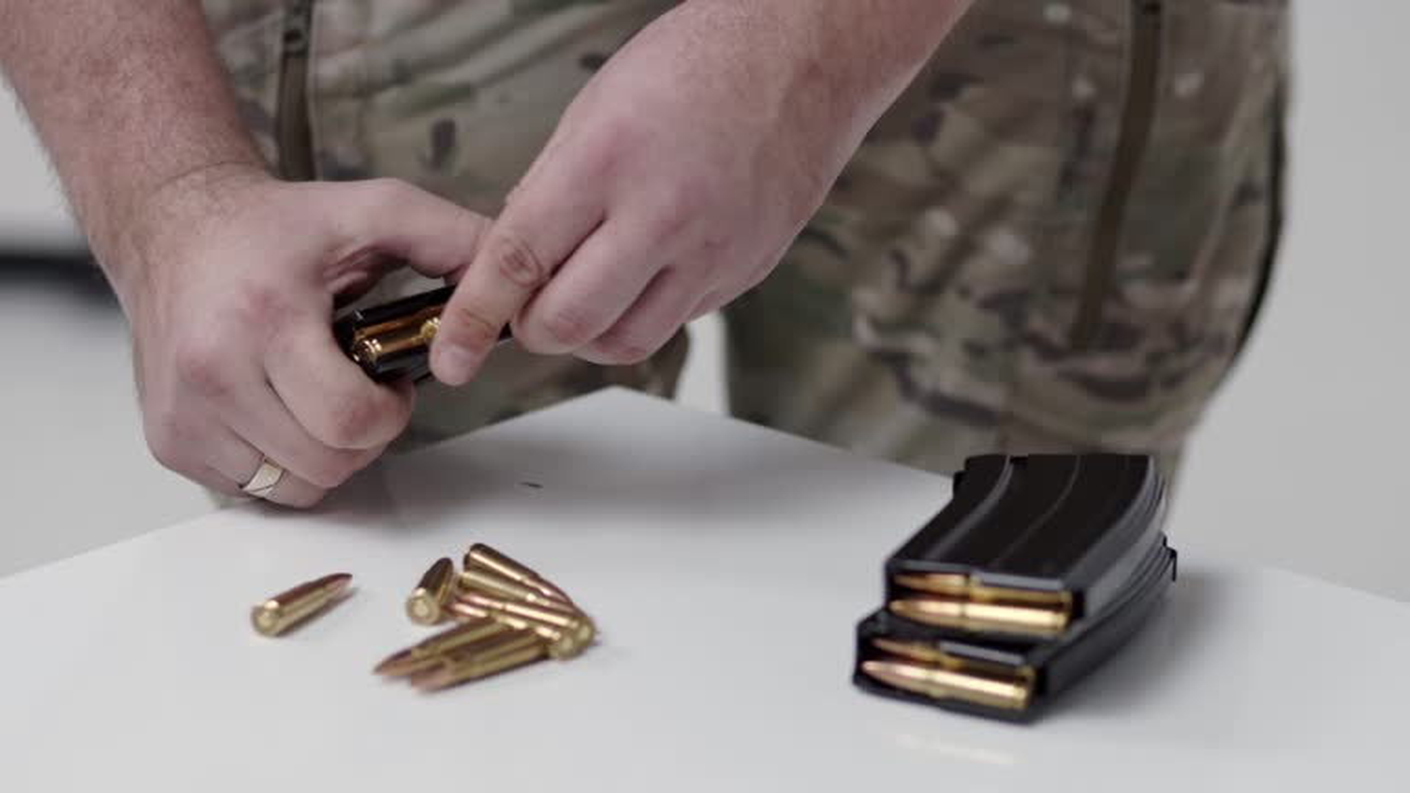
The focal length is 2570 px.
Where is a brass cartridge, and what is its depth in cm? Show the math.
Position in the image: (981, 615)
Opposite edges: (887, 606), (1065, 625)
Span in the image = sqrt((1065 - 887)^2 + (625 - 606)^2) = 179 px
Physical span: about 5.6 cm
Distance from the camera = focal length * physical span / span in the image = 2570 * 5.6 / 179 = 80.4 cm
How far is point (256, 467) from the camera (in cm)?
96.3
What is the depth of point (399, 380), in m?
0.95
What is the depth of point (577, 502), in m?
0.97
